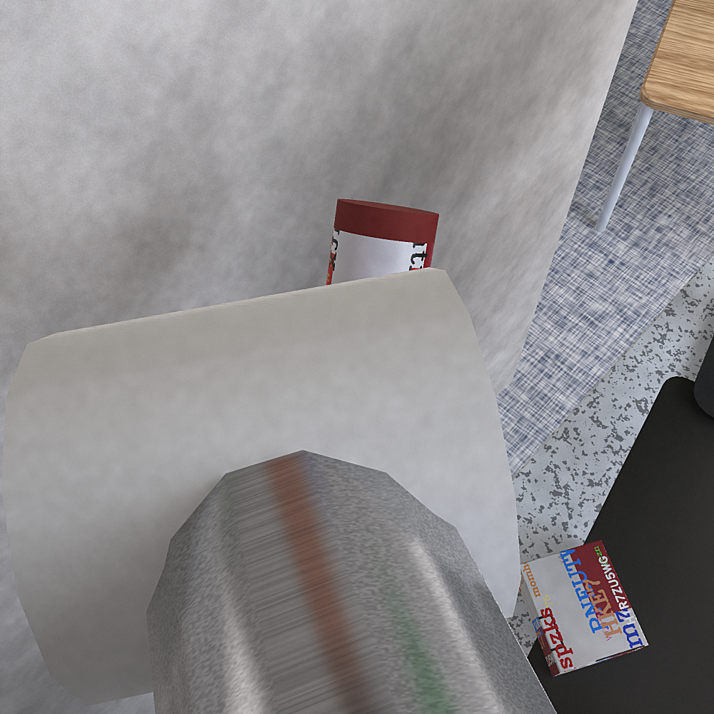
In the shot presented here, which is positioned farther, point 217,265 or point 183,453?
point 217,265

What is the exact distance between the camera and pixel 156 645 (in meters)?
0.16

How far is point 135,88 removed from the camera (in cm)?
41.8

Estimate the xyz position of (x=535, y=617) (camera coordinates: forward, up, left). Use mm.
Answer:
(583, -209, -143)

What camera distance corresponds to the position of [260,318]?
19.6 cm

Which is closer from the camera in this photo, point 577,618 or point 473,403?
point 473,403

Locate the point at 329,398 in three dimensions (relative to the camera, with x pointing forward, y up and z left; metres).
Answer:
(0.176, -0.010, 0.007)

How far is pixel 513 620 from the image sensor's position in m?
0.60

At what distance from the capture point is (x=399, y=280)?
8.04 inches

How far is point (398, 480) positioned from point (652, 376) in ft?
1.97

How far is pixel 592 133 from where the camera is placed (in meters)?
1.08

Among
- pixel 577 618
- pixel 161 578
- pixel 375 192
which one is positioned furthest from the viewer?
pixel 375 192

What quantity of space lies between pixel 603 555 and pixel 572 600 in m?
0.05

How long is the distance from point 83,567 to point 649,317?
1870mm

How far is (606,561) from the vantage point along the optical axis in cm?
59.3

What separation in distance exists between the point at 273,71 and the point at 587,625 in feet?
1.56

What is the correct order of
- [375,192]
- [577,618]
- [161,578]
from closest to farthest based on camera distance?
[161,578], [577,618], [375,192]

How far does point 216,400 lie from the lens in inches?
6.96

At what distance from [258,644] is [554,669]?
50.1 cm

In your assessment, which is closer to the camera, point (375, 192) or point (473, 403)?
point (473, 403)

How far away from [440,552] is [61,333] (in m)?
0.13

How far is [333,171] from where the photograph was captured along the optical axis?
62.4 cm

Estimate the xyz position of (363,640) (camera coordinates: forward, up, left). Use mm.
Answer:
(132, -52, -1)
